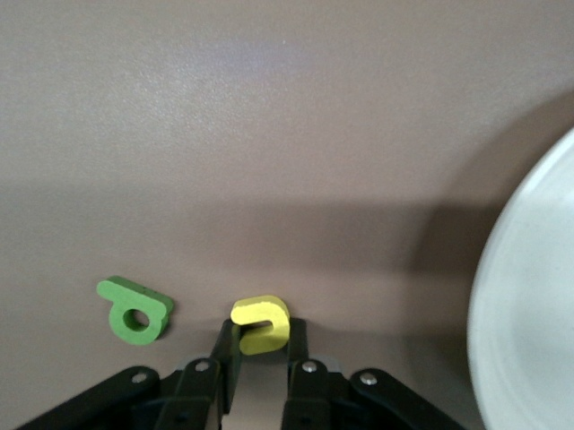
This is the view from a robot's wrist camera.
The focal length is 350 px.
lens-to-spot at pixel <178, 119> distance (m) ... 0.147
line length the spot at pixel <30, 274> to the spot at pixel <178, 119> (m) ... 0.100
the spot at pixel <527, 109> depth (from camera) (m) ... 0.140
the spot at pixel <111, 284> z distance from camera (m) ... 0.149
the spot at pixel <260, 249> distance from lens (m) ... 0.153
